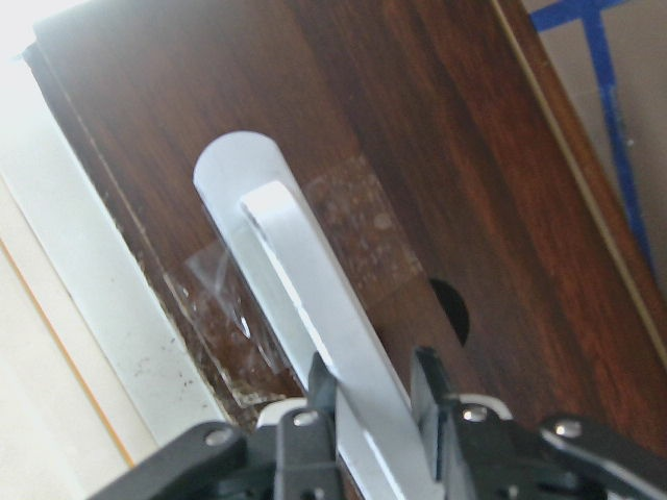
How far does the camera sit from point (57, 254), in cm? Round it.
Approx. 19 cm

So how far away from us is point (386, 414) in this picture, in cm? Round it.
Approx. 14 cm

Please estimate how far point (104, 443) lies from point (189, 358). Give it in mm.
Approx. 45 mm

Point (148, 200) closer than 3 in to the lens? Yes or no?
No

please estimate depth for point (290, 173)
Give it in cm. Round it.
Approx. 16 cm

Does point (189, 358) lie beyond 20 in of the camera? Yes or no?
No

